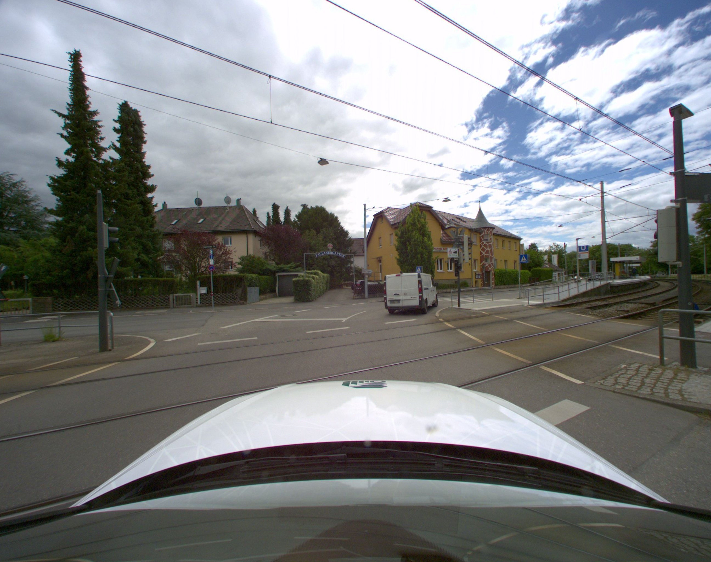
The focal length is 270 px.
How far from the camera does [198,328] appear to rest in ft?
33.1

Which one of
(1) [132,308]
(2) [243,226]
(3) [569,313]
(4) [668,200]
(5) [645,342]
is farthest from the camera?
(2) [243,226]

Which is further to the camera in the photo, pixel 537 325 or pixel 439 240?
pixel 439 240

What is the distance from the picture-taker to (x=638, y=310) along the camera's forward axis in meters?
12.8

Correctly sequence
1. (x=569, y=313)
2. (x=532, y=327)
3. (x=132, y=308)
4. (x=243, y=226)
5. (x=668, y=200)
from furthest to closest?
(x=243, y=226), (x=132, y=308), (x=569, y=313), (x=532, y=327), (x=668, y=200)

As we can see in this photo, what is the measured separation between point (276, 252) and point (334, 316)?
68.6 ft

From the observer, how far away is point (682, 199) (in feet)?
14.6

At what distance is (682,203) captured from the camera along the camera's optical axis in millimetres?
4270

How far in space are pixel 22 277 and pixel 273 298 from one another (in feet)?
80.0

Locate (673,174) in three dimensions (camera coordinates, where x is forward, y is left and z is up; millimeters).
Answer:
(4305, -5071, 1671)

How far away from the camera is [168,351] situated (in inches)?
255

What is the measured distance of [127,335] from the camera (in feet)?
29.7

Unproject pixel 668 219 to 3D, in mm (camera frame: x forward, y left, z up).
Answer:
(4277, -4946, 956)

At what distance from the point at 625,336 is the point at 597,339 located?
1.01 meters

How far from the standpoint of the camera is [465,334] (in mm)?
7323

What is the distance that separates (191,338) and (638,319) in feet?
53.6

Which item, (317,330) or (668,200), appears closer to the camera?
(668,200)

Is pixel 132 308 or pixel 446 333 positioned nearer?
pixel 446 333

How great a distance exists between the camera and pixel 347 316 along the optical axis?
12500mm

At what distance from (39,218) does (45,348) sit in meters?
39.9

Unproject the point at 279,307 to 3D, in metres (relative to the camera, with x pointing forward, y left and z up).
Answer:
(18.60, 5.64, -1.94)

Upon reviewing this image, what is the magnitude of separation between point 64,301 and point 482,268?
39157 millimetres

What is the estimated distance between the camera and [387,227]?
32.6 m
